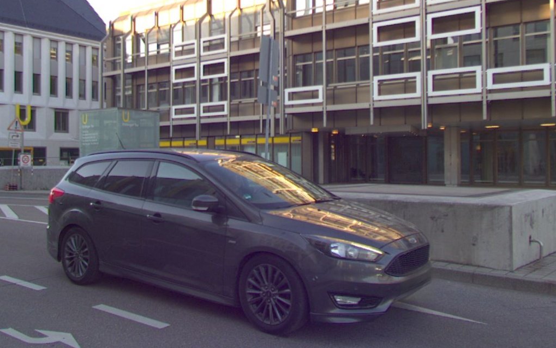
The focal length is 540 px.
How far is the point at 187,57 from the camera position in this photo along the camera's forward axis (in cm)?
3582

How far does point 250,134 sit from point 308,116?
6.23 meters

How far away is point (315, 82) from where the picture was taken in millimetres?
29272

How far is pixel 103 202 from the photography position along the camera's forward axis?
556cm

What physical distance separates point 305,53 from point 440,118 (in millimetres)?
7914

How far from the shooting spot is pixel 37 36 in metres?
46.7

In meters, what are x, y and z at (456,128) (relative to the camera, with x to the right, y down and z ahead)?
(8.89, -2.24, 28.20)

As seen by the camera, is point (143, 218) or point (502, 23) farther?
point (502, 23)

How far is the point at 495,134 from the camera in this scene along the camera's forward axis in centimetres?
3094

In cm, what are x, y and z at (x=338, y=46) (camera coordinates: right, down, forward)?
(307, -639, 2826)

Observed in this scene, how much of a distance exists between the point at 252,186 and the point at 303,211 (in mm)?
1634

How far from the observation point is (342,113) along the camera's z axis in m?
28.2

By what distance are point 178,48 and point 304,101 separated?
494 inches

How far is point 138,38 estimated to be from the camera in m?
40.2

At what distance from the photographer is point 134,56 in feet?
127

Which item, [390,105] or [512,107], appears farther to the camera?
[390,105]

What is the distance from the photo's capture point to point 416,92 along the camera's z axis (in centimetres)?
2608

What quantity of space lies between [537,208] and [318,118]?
2233 cm

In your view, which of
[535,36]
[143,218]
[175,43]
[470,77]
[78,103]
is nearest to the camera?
[143,218]

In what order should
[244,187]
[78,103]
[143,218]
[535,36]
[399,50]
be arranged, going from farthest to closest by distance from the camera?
[78,103] → [399,50] → [535,36] → [244,187] → [143,218]

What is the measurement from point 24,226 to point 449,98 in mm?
18939

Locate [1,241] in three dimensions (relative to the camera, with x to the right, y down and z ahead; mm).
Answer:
(-4697, 1118, 8906)

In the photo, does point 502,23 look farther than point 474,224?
Yes
